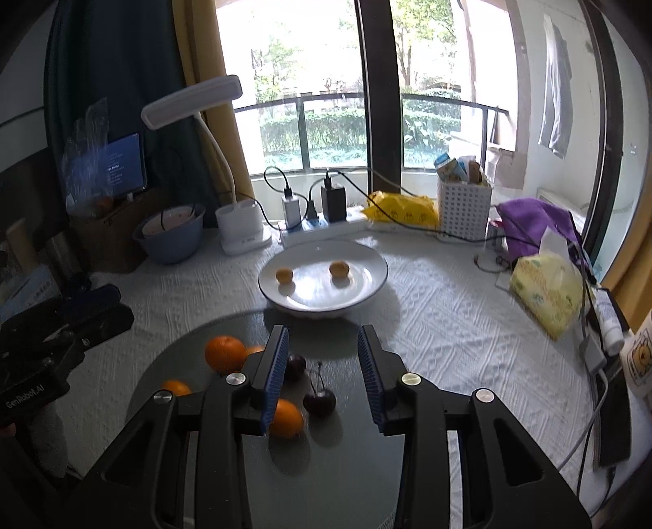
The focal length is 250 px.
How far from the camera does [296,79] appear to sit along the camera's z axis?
1341mm

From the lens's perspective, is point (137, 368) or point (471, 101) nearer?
point (137, 368)

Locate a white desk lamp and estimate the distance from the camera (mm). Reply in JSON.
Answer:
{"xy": [241, 232], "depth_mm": 488}

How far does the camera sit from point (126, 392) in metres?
0.208

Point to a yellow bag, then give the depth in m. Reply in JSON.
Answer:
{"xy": [401, 209], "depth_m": 0.434}

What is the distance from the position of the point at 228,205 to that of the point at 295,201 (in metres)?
0.154

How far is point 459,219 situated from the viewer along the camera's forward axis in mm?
392

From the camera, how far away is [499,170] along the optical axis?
61.20 inches

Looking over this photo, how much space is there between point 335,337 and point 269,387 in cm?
20.8

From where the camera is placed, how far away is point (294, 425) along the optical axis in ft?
0.557

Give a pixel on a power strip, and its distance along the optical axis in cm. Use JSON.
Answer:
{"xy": [323, 224], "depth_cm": 47.7}

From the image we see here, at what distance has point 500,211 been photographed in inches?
14.42

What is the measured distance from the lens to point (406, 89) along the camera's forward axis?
1.562 metres

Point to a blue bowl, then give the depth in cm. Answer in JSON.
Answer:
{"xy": [171, 243], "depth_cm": 40.5}

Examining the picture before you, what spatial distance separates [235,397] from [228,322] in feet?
0.853

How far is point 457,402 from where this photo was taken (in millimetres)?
66

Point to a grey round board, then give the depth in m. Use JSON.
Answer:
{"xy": [171, 366], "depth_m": 0.246}

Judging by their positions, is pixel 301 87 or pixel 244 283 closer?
pixel 244 283

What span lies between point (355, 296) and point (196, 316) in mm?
227

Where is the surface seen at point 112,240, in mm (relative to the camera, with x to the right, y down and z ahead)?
(-426, -51, 376)

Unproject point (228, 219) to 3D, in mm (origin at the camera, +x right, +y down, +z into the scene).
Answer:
(-185, -92, 467)

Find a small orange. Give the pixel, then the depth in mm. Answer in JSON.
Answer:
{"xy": [285, 418], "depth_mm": 171}
